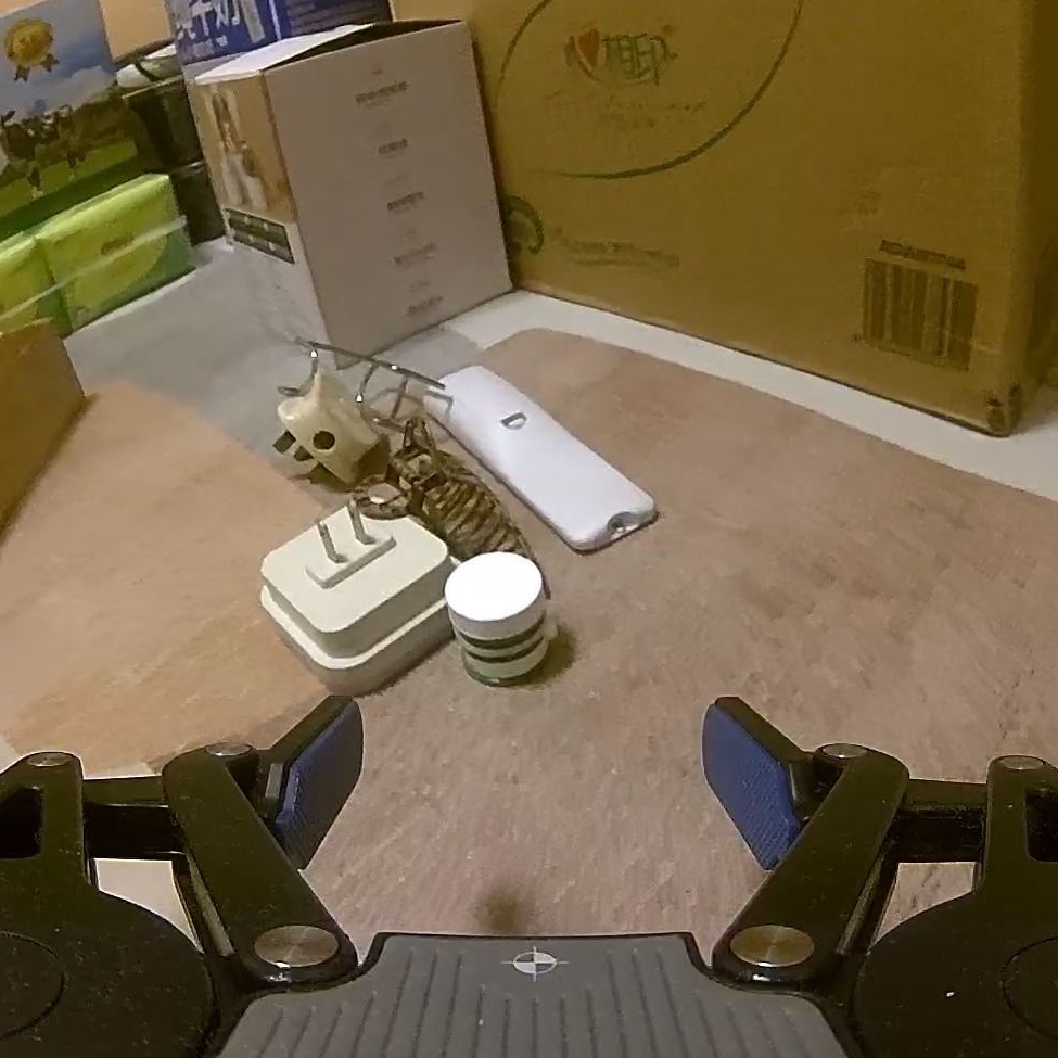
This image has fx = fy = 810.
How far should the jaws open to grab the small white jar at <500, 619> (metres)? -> Best guess: 0.031 m.
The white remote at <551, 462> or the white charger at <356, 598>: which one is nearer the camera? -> The white charger sits closer.
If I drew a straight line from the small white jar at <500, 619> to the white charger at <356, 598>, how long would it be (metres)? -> The distance is about 0.053 m.
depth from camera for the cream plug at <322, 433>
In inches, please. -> About 13.9 in from the camera.
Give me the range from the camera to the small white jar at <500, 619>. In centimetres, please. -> The depth is 24.7 cm.
